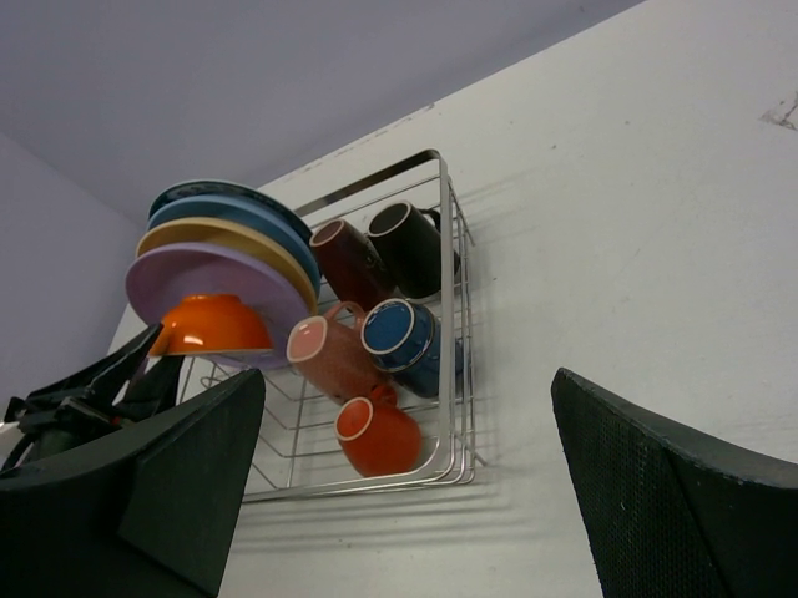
If the orange cup near column 378, row 436 were picked up and set down at the orange bowl near column 208, row 323, it would have traveled across the image to the left.
In image terms, the vertical direction the brown cup near column 353, row 268 must move to reach the orange cup near column 378, row 436 is down.
The horizontal direction the blue cup near column 400, row 333 must move in the image to reach the orange bowl near column 208, row 323 is left.
Seen from the camera, the offset of the pink cup near column 328, row 354 from the black cup near column 405, row 239 is 6.4 cm to the left, 10.0 cm down and 3.7 cm back.
Left/right direction to push the brown cup near column 353, row 268 to the orange bowl near column 208, row 323: left.
The vertical direction in the picture that takes the orange cup near column 378, row 436 to the orange bowl near column 208, row 323 is up.
